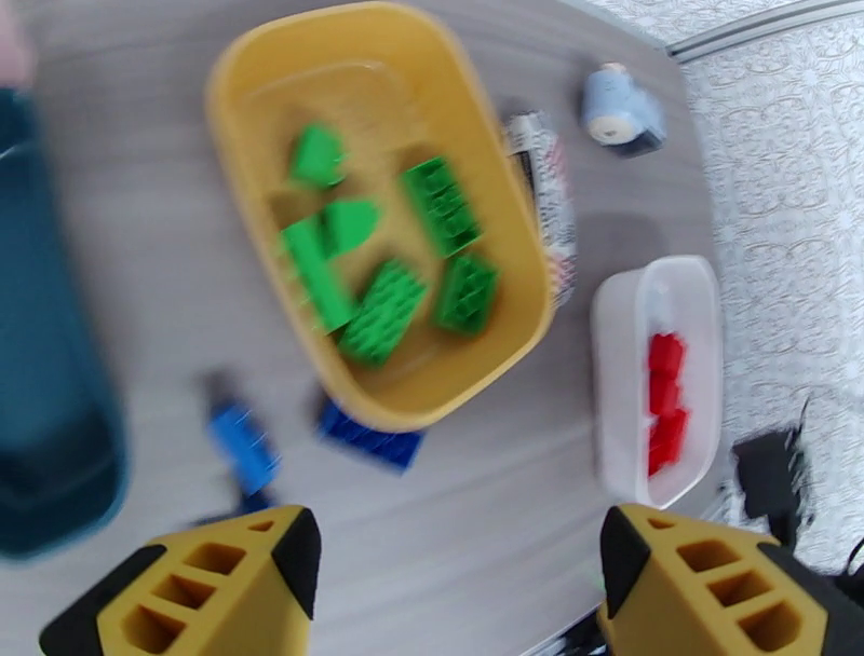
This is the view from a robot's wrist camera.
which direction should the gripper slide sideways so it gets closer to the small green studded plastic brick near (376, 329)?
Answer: Left.
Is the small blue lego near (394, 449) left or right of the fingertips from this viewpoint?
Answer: Left.
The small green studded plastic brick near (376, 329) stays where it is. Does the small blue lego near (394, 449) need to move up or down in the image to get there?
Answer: Up.
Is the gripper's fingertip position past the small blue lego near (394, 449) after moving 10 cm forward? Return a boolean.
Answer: False
